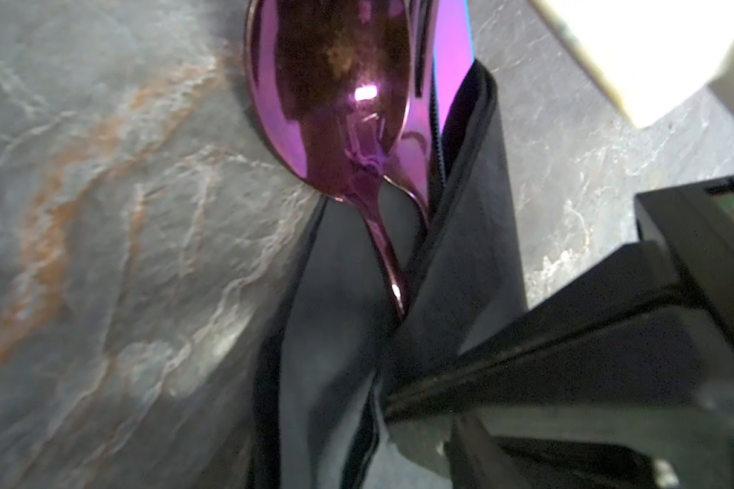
Prompt: in the photo, which way should the gripper shift sideways to get in line with the knife at (x=450, y=12)?
Response: right

Prompt: Quick one: in the image, is the knife at (x=450, y=12) down or up from the fork at (x=416, y=132)?
Response: up

Prompt: Which horizontal direction in the frame leads the spoon at (x=328, y=62) to the knife at (x=450, y=12)?
Response: right

Prompt: Answer right or left: which side of the gripper is the fork at (x=416, y=132) on in the image?
Response: right

